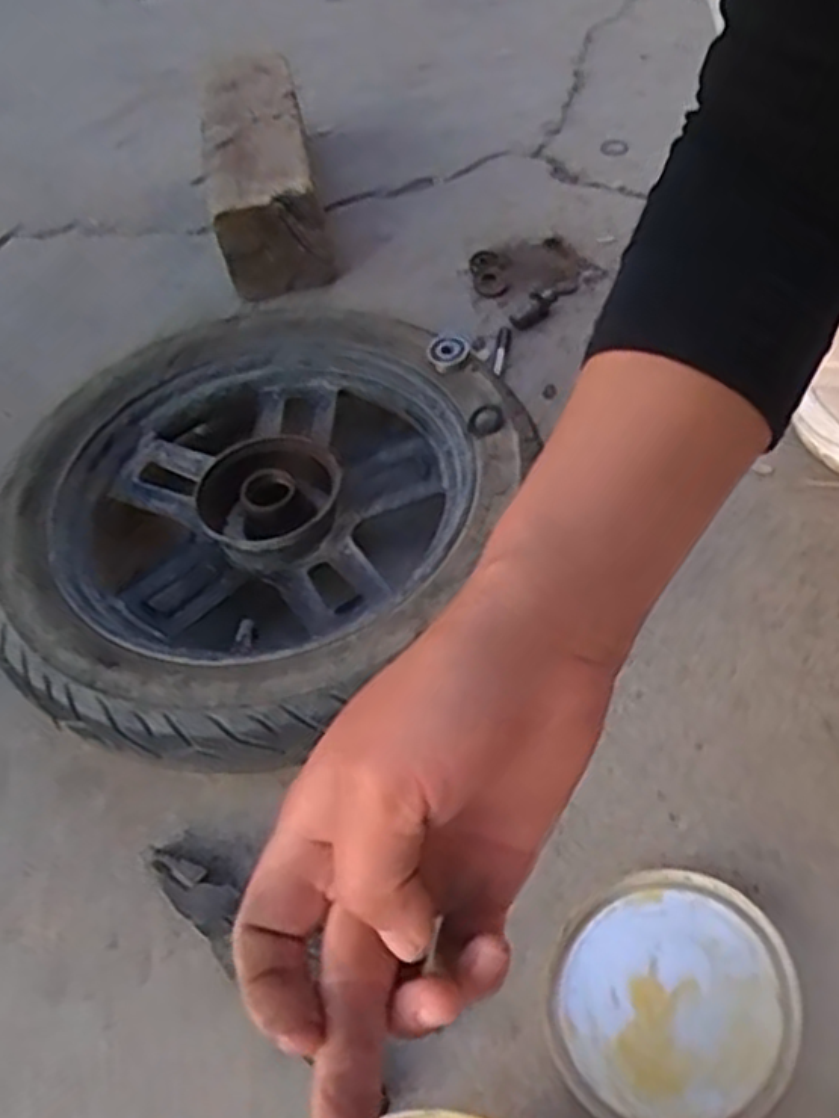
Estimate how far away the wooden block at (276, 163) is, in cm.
88.5
